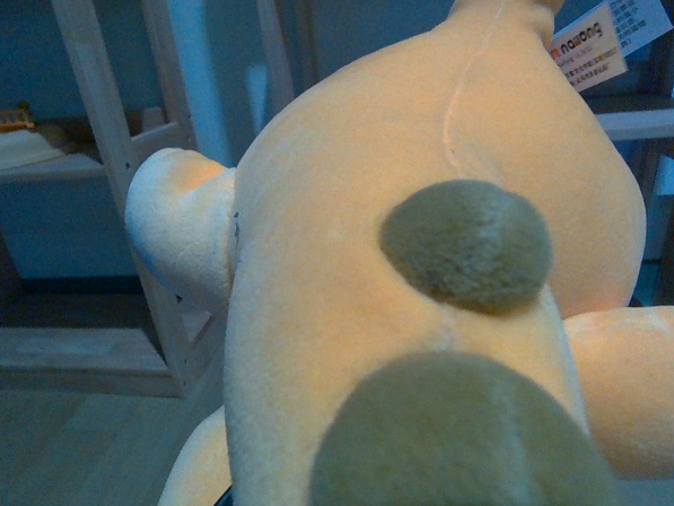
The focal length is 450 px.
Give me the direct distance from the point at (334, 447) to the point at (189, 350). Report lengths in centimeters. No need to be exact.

Roughly 92 cm.

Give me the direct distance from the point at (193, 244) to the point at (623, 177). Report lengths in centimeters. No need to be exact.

Roughly 11 cm.

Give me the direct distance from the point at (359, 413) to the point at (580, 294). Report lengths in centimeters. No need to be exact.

Roughly 8 cm.

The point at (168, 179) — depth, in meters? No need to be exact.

Roughly 0.13 m.

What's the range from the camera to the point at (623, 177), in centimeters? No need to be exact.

Roughly 12 cm.

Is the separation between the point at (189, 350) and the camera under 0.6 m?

No.

